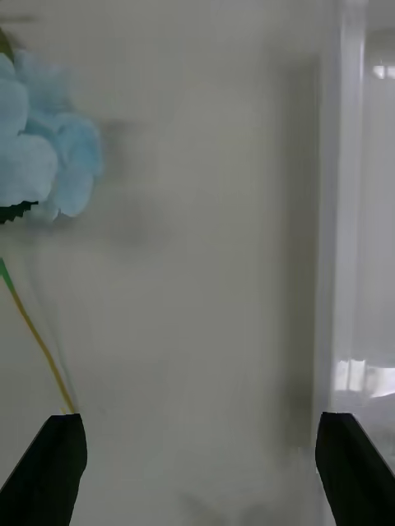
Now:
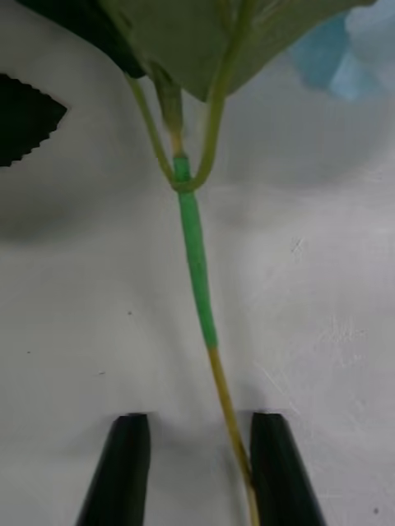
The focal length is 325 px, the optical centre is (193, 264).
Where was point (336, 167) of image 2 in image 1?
[59, 228]
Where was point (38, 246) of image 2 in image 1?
out of view
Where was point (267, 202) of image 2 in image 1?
[34, 240]
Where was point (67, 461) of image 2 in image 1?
out of view
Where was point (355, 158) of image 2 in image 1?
[66, 225]
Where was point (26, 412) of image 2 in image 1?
out of view
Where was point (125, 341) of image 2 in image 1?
out of view
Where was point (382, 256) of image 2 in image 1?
[81, 263]
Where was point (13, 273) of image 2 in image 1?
out of view
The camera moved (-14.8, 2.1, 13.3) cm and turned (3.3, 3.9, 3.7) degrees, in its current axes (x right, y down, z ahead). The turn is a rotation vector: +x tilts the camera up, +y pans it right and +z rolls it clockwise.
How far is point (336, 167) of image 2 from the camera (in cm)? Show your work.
Match in image 1: (59, 228)
Lens distortion: small
With the camera's turn undone = (59, 228) rotated by (-3.3, -3.9, -3.7) degrees = (31, 256)
Disparity in x = 31 − 336 = -305 px
Pixels from centre = 31 − 193 = -162 px
Depth = (focal length × move right − pixels from centre × move ahead) ÷ disparity = (325 × (-14.8) − (-162) × 13.3) ÷ (-305) = (-4810 − (-2154.6)) ÷ (-305) = -2655.4 ÷ (-305) = 8.7 cm
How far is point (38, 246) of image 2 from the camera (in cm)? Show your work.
Match in image 1: out of view, so can't triangulate
Depth by eye ≈ 8.9 cm
